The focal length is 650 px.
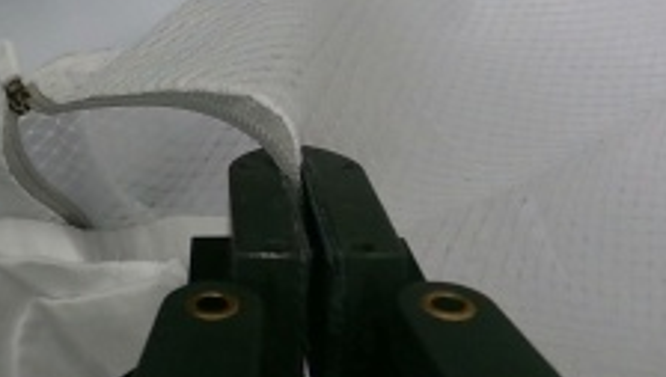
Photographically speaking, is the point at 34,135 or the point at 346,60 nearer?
the point at 34,135

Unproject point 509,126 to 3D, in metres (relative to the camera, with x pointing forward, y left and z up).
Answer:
(0.271, -0.069, 0.025)

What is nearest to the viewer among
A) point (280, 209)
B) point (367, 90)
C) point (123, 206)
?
point (280, 209)

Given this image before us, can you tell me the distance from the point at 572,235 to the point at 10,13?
0.24 m

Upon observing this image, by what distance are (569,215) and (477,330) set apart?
202 millimetres

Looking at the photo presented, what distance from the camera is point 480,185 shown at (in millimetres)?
257

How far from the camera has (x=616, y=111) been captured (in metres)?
0.28

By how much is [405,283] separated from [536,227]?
0.18 meters

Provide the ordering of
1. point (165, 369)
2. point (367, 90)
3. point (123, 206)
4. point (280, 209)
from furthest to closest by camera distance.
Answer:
1. point (367, 90)
2. point (123, 206)
3. point (280, 209)
4. point (165, 369)

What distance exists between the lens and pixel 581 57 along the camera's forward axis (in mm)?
293

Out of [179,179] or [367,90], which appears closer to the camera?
[179,179]

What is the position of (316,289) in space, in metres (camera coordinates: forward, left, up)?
(0.085, 0.002, -0.013)

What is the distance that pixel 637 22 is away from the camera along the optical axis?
30.7 cm

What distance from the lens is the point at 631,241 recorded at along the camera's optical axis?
25.7 cm

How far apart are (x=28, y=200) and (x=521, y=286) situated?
0.590 ft

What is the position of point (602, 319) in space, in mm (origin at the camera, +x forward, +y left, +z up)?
(242, -91, -45)

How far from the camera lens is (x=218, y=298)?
0.07 m

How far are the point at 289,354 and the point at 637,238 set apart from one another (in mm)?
212

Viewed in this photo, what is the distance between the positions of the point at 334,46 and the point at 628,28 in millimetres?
133

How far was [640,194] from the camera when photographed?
0.875 feet

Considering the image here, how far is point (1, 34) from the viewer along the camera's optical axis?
0.831ft

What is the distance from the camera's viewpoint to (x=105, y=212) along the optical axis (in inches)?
8.87
